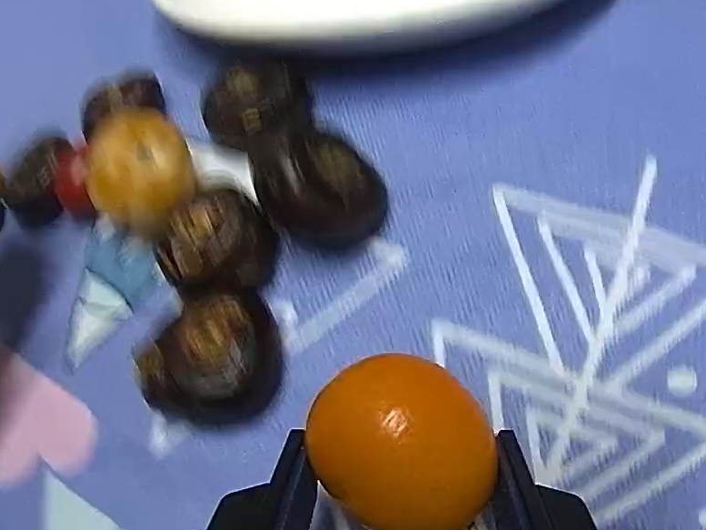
Verify: width of the bigger orange located at (398,442) > 80mm? (Y/N)
Answer:
N.
